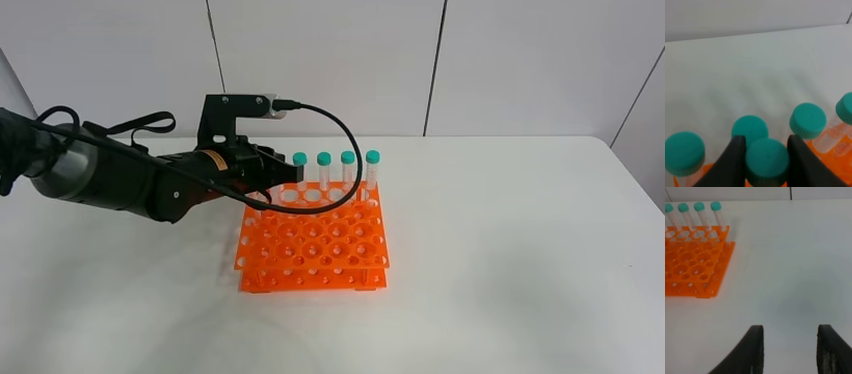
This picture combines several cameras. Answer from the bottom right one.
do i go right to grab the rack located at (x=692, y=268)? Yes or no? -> no
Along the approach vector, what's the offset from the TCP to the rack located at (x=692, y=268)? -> 32.3 centimeters
